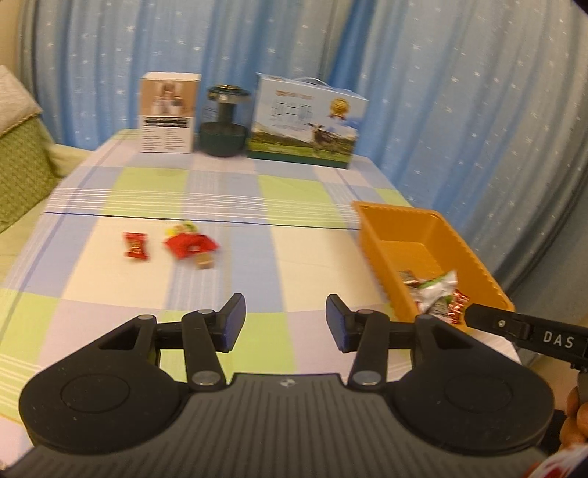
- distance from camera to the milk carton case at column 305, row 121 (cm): 63
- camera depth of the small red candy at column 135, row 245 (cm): 34
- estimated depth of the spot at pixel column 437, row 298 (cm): 35
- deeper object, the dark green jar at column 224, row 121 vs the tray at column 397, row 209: dark green jar
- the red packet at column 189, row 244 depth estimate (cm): 36
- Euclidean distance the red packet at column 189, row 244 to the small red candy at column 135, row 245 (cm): 8
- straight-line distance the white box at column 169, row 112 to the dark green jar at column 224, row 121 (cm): 14
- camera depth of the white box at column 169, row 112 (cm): 55
